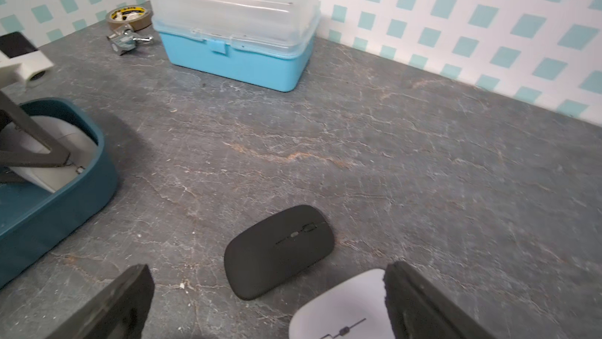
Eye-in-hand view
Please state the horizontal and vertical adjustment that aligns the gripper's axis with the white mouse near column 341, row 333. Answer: 5.5 cm right and 12.0 cm down
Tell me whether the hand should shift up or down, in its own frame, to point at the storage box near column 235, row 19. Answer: up
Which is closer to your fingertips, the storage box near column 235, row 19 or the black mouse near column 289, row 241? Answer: the black mouse
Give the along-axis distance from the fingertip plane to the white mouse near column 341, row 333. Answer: ~4.8 cm
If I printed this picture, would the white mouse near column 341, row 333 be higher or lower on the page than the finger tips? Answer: lower
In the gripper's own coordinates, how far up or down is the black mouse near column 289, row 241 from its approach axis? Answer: 9.6 cm down
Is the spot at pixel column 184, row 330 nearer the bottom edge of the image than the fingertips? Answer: yes
